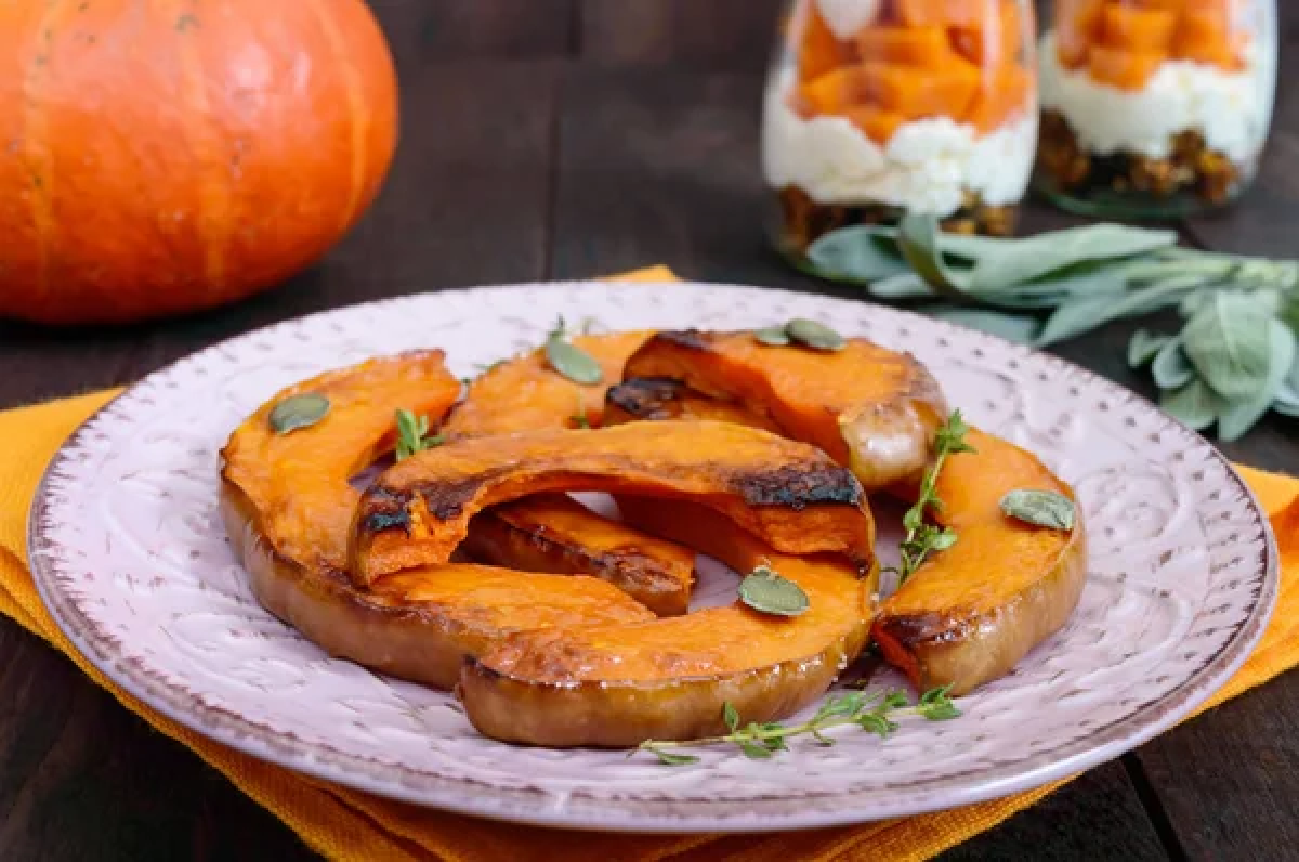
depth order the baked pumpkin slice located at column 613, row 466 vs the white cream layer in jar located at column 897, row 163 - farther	The white cream layer in jar.
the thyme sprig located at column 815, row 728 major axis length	6.1 centimetres.
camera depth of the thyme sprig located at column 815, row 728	46.5 centimetres.
